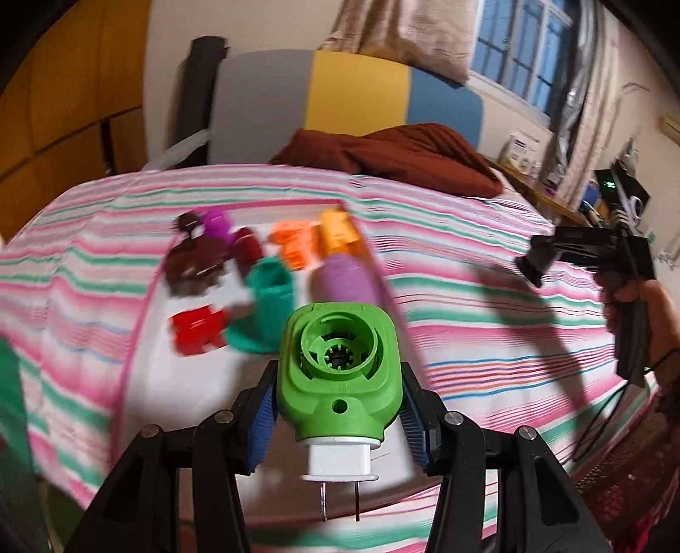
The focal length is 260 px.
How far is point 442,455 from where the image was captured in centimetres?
6.3

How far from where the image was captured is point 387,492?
4.70 inches

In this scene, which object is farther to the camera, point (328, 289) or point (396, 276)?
point (396, 276)

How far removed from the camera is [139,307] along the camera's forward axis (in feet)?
0.63

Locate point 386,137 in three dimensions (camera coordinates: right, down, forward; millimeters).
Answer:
(140, -457, 637)

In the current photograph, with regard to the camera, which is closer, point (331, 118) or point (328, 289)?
point (328, 289)

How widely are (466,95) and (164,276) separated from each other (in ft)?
4.13

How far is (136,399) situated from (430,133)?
79.5 centimetres

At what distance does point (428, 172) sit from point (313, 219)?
0.31 m

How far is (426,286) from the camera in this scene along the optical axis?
257 millimetres

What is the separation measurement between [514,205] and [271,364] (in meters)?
0.77

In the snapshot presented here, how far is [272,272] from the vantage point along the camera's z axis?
0.526 feet

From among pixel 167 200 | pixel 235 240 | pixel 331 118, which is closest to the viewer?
pixel 235 240

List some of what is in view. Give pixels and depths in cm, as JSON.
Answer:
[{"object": "pink-rimmed tray", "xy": [385, 286], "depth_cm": 20.1}, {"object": "teal cup", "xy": [268, 298], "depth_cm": 14.2}, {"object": "purple cylinder", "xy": [346, 283], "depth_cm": 19.8}]

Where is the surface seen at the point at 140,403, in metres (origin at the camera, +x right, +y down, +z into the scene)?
(-0.134, 0.072, 0.129)

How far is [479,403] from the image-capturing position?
0.17 meters

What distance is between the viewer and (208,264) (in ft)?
0.63

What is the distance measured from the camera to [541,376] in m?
0.19
